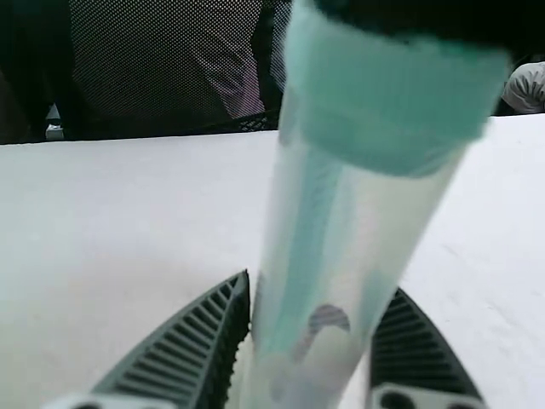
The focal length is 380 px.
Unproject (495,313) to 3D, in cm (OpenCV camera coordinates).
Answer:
(14.7, 6.8, 25.4)

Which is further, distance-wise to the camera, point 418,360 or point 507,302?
point 507,302

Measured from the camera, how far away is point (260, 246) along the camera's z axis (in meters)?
0.291

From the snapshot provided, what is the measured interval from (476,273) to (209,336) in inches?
9.69

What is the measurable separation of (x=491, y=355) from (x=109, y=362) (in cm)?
22.4

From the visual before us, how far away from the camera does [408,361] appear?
0.088 metres

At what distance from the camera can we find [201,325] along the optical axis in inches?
3.93

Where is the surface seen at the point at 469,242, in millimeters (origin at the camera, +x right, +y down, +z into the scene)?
(156, 25, 306)

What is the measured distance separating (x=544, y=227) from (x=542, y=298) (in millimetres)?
86

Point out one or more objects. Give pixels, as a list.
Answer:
- teal mesh pouch (375, 111)

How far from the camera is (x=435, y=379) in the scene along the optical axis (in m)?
0.082

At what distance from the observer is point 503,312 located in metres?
0.255

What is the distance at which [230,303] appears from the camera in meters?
0.112

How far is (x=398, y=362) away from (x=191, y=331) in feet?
0.166

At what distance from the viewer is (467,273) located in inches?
11.05

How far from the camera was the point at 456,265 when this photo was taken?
28.7cm

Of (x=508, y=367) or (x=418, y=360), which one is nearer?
(x=418, y=360)
